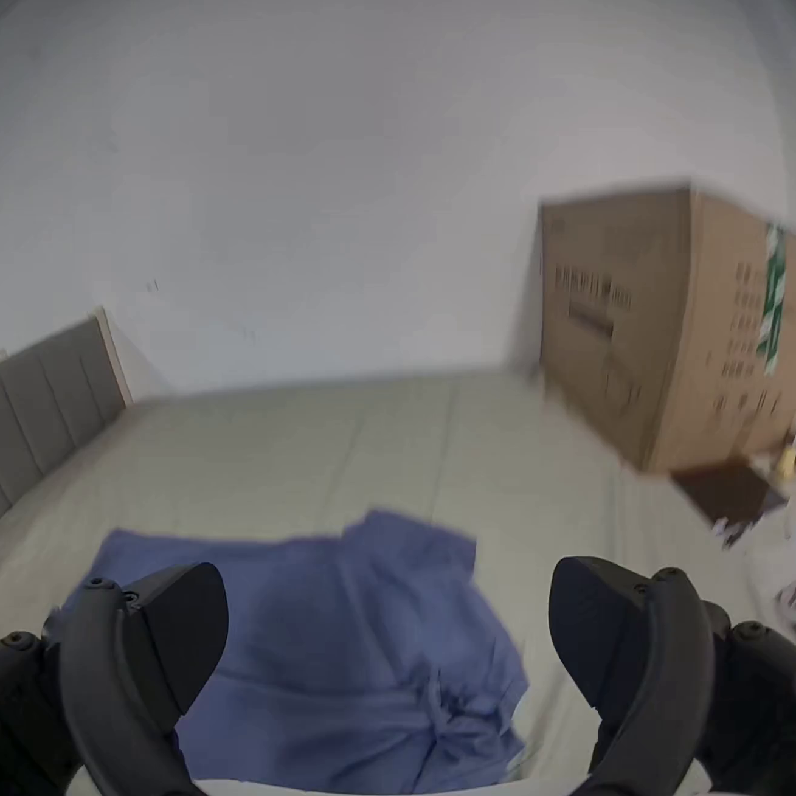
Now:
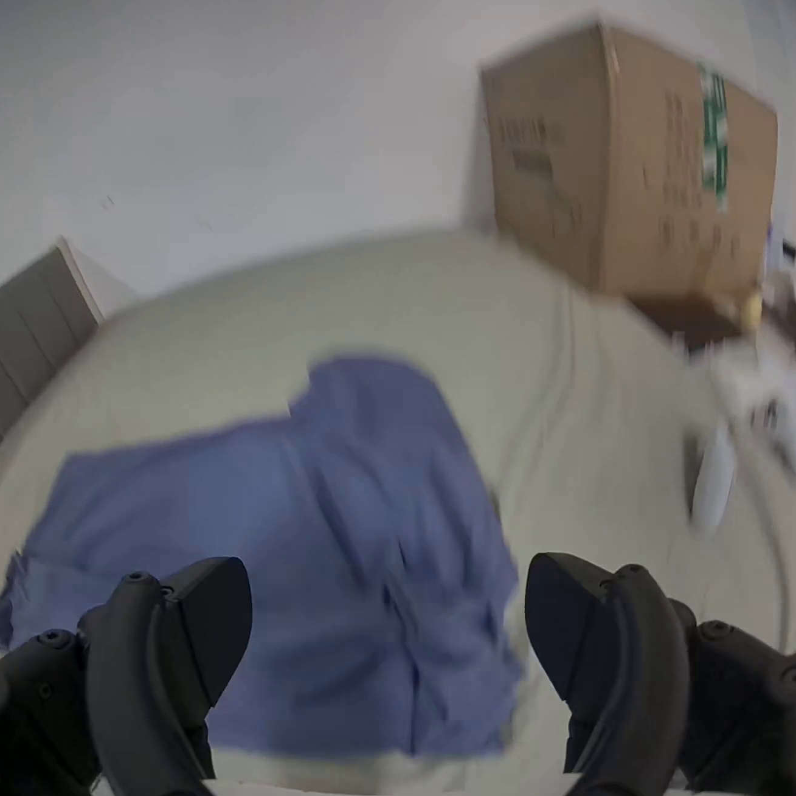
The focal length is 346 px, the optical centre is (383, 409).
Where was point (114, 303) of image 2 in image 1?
[145, 390]
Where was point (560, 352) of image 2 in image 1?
[612, 554]
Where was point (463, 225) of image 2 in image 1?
[508, 369]
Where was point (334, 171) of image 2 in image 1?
[386, 301]
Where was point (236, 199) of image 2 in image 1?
[284, 314]
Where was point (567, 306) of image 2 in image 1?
[617, 490]
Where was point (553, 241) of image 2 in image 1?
[604, 407]
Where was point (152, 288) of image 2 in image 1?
[186, 384]
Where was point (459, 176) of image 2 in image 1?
[509, 317]
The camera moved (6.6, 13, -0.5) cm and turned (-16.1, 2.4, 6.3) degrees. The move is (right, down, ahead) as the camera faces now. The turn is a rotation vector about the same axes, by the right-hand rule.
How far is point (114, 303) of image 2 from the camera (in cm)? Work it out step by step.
In image 1: (145, 390)
Lens distortion: too large to triangulate
Estimated depth ≈ 105.6 cm
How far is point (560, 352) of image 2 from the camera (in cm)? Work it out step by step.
In image 1: (612, 554)
Lens distortion: too large to triangulate
Estimated depth ≈ 44.1 cm
